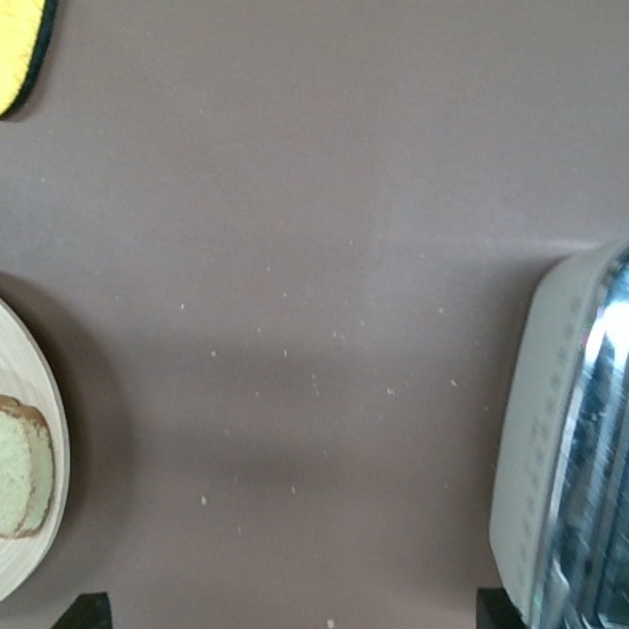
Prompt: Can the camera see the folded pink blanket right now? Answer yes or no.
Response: no

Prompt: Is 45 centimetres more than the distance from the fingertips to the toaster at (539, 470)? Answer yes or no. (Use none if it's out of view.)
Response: yes

